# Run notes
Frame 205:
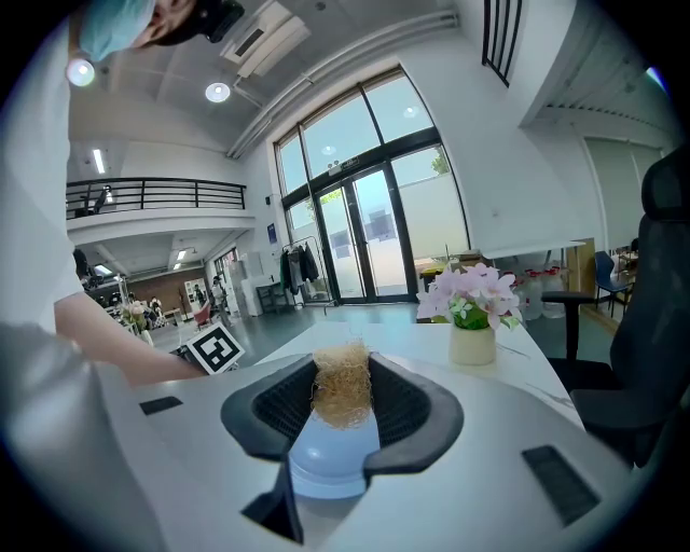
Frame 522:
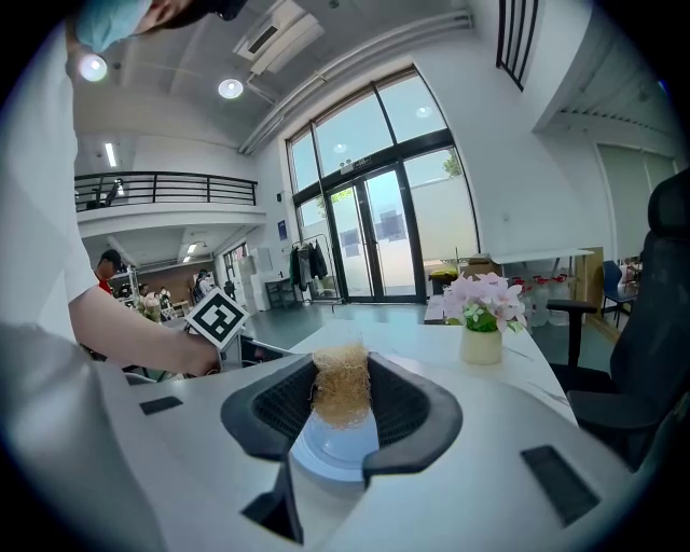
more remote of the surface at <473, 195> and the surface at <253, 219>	the surface at <253, 219>
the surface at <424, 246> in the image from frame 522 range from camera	2.39 m
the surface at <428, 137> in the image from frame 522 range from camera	1.95 m
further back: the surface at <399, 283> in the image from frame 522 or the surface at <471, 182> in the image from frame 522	the surface at <399, 283> in the image from frame 522
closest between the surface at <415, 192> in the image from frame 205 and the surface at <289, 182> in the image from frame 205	the surface at <415, 192> in the image from frame 205
